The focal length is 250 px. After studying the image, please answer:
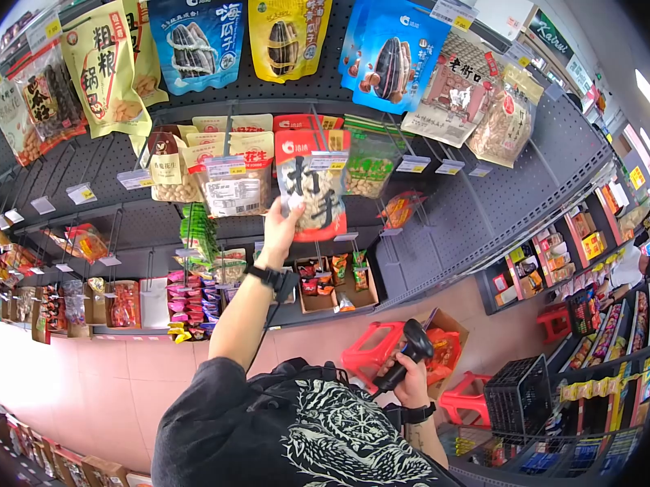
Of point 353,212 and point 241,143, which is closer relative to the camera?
point 241,143

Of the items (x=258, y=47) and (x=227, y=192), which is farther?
(x=227, y=192)

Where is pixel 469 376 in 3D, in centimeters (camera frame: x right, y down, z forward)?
(112.5, 103.5, 149.0)

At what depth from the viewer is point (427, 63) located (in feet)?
1.01

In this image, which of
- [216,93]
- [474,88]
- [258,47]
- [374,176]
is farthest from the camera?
[374,176]

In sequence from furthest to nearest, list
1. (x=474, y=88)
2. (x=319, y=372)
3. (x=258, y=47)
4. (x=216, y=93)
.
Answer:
1. (x=319, y=372)
2. (x=216, y=93)
3. (x=474, y=88)
4. (x=258, y=47)

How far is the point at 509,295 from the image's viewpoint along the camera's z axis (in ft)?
5.53

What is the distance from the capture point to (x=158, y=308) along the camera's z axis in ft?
3.59

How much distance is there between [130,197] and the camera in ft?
1.90

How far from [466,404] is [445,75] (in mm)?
1799

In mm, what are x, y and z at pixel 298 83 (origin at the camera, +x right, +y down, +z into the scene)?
(-53, -340, 450)

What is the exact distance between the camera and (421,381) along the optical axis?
41.5cm

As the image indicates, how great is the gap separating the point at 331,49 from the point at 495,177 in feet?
2.05

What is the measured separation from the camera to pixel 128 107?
250mm

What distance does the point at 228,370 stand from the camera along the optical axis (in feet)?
1.10

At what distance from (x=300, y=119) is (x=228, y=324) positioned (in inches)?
17.63

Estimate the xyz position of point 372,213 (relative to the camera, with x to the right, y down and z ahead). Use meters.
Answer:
(0.199, -0.124, 1.021)

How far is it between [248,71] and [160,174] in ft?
0.96

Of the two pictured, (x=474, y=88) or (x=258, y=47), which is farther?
(x=474, y=88)

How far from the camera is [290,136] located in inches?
17.67

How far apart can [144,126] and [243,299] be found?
1.151ft

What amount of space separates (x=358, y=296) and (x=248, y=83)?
1.31m

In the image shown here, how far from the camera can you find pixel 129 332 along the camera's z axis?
3.175 feet
